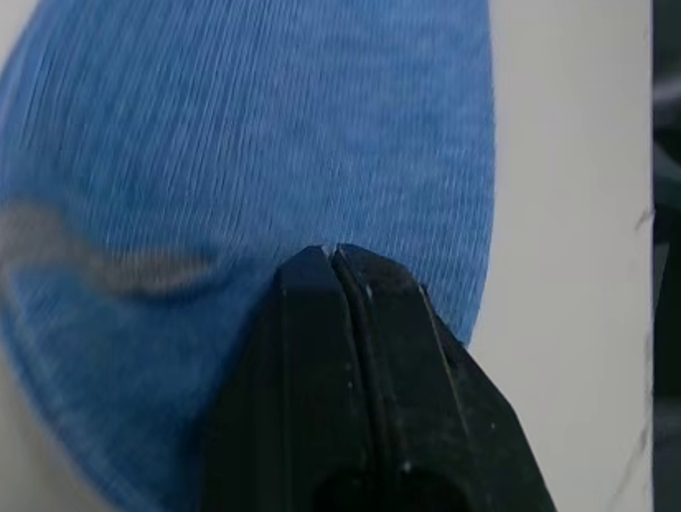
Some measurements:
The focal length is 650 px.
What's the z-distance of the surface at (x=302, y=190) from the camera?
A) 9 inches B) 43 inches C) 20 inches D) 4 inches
D)
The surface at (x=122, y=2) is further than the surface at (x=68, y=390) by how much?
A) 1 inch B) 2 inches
A)
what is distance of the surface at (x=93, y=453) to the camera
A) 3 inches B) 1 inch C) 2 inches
A)
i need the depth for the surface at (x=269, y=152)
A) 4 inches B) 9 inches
A)
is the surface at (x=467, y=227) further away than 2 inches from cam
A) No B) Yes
B)
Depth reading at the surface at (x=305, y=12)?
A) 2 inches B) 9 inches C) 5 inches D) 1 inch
C)
